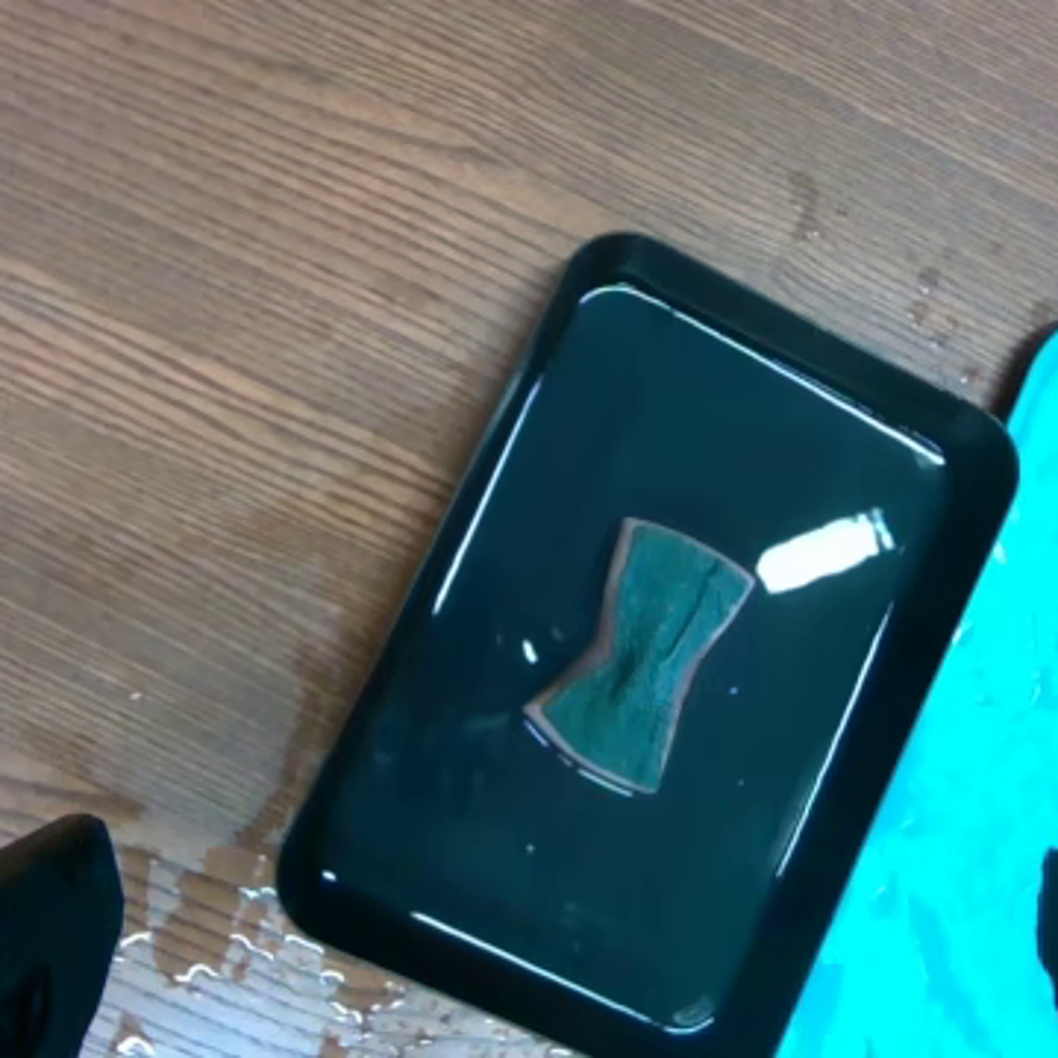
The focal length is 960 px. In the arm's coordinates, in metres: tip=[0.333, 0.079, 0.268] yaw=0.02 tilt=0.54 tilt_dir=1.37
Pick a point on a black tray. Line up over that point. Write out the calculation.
Black tray: at (492, 733)
Where the gripper would land: (485, 671)
Error right in the image ≈ 0.004 m
Error up in the image ≈ -0.024 m
Image right, in the arm's axes = (cos(yaw), sin(yaw)) = (cos(0.02), sin(0.02)) = (1.000, 0.020)
Image up, in the arm's axes = (-sin(yaw), cos(yaw)) = (-0.020, 1.000)
Move = error right * image right + error up * image up = 0.004 * (1.000, 0.020) + (-0.024) * (-0.020, 1.000) = (0.004, -0.024) m
New position = tip + move = (0.333, 0.079) + (0.004, -0.024) = (0.337, 0.055) m
Distance to move = sqrt(0.004^2 + (-0.024)^2) = 0.024 m
Lined up before the move (within 0.02 m)? 0.024 >= 0.02, so no
